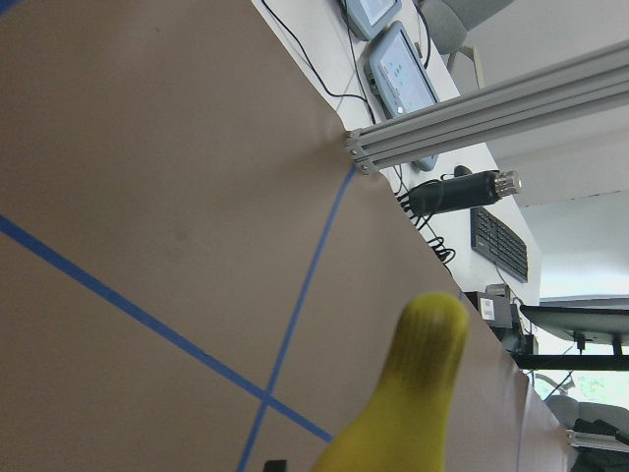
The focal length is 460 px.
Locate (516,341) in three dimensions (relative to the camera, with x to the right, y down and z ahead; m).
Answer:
(0.585, 0.301, 1.320)

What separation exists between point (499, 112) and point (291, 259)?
0.308 m

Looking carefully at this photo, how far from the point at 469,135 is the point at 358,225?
19.9cm

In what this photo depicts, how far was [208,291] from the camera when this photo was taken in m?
0.465

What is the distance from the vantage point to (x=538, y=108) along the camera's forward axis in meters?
0.531

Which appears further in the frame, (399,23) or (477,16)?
(477,16)

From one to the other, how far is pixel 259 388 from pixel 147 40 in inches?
14.82

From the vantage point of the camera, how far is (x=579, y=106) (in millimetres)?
512

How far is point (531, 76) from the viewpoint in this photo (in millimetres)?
517

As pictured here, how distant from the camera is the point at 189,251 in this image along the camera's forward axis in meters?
0.453

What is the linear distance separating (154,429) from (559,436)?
130.5 centimetres

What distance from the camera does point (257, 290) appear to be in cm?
51.3

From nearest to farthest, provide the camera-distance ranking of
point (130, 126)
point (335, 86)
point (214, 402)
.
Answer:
point (130, 126) < point (214, 402) < point (335, 86)

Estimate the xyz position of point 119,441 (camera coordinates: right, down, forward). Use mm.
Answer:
(-162, 169, 378)

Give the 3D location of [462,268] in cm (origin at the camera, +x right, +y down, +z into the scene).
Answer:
(39.0, 8.2, 120.4)

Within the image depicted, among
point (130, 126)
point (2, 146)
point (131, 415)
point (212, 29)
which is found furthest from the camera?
point (212, 29)

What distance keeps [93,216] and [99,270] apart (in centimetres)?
4.6

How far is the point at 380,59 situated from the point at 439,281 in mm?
480

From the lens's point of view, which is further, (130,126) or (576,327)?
(576,327)

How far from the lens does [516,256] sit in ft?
4.965

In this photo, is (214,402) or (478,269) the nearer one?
(214,402)

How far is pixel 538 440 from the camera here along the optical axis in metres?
1.166

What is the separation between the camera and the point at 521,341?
1.339m
